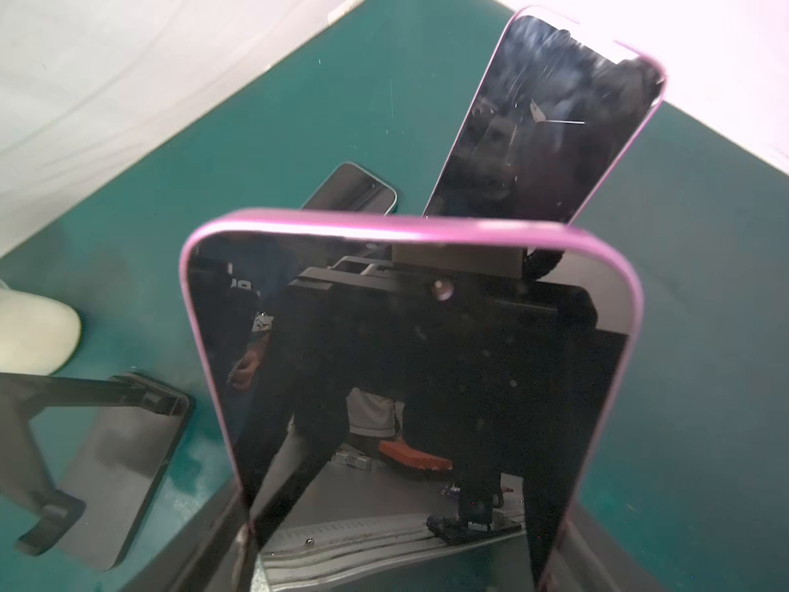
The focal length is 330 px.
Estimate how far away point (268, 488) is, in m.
0.07
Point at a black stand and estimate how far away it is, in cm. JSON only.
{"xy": [8, 457], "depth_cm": 17.2}
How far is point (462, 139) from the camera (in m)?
0.18
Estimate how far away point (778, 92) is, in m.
0.28
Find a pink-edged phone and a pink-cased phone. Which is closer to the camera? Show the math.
Pink-edged phone: pixel (570, 91), depth ≈ 14.5 cm
Pink-cased phone: pixel (356, 227), depth ≈ 5.0 cm
Depths: 5.0 < 14.5
Closer: pink-cased phone
